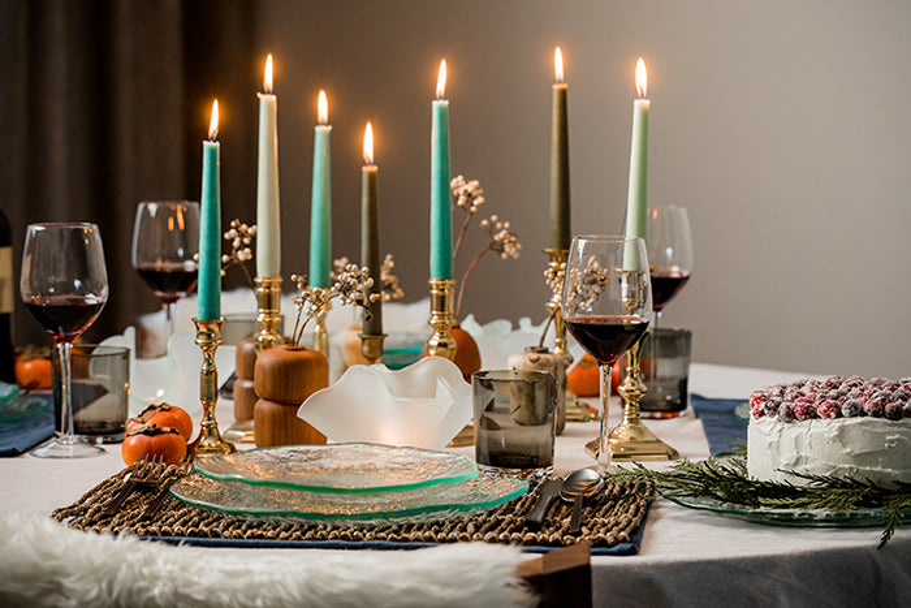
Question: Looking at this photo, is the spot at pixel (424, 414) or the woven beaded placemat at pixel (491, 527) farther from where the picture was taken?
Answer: the spot at pixel (424, 414)

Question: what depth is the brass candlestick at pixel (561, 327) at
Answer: 1.78 meters

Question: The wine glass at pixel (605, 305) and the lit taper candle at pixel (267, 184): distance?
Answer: 0.44 meters

